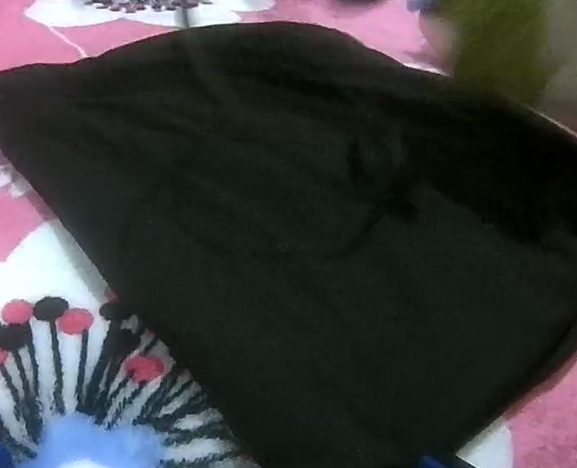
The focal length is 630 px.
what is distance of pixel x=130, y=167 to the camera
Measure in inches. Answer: That's 9.1 inches.
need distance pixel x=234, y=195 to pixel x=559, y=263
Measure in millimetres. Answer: Best guess: 121 millimetres.
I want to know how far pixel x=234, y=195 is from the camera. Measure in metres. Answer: The camera is 0.220 metres from pixel x=234, y=195.
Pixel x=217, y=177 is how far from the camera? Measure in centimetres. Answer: Somewhere near 23.0 centimetres.
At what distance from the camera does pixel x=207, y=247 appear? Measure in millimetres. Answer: About 195 millimetres.
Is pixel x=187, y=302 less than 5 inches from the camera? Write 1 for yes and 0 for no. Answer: 0
